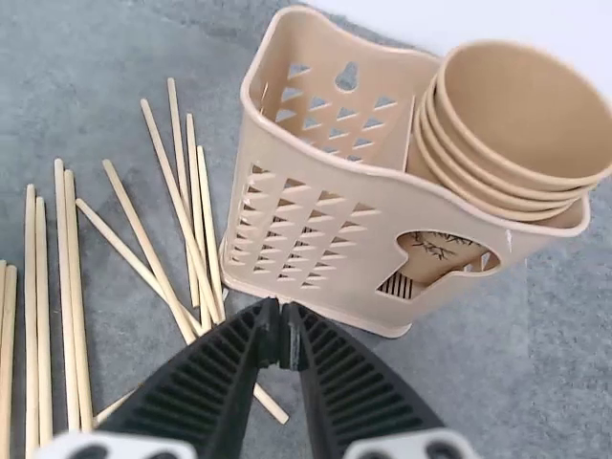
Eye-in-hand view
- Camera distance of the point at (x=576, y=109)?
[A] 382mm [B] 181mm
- B
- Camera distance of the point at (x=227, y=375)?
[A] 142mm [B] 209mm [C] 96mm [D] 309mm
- C
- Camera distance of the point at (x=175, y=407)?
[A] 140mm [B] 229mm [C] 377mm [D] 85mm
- D
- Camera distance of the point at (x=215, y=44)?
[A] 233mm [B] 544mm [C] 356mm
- C
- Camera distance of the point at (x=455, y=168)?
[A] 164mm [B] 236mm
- A
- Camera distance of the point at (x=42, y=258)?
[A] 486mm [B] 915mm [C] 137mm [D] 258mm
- D
